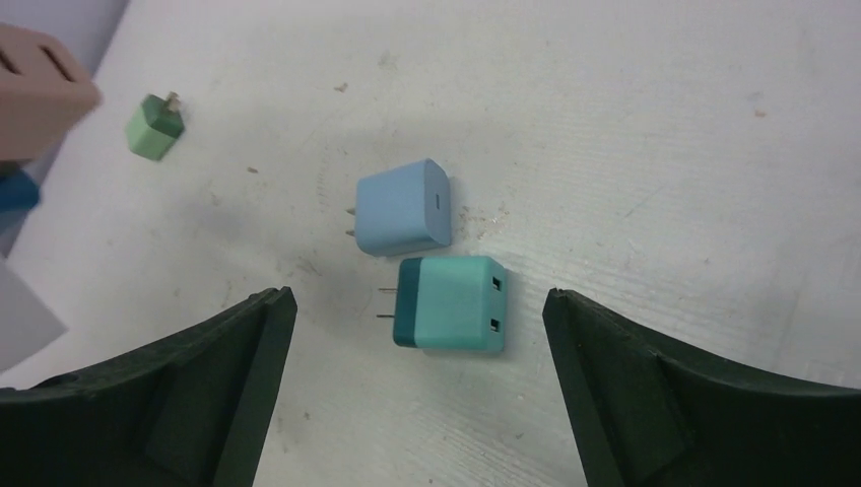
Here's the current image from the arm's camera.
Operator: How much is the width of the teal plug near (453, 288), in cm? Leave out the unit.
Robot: 4.8
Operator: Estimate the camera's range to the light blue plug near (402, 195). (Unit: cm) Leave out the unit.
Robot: 21.6
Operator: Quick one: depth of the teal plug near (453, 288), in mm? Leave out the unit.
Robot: 188
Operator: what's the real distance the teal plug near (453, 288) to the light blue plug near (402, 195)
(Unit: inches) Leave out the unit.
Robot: 2.2
